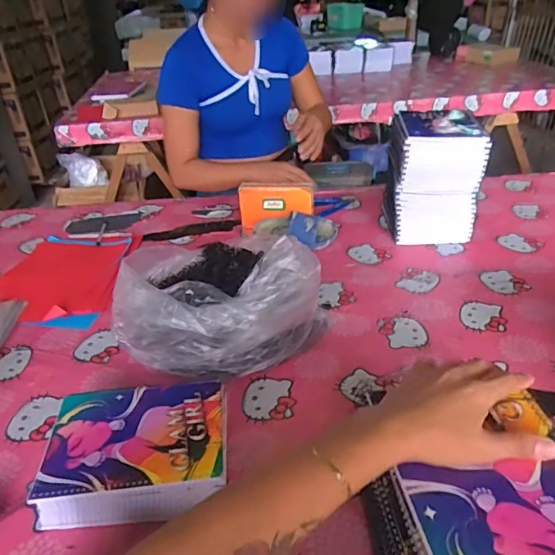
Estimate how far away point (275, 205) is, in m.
1.093
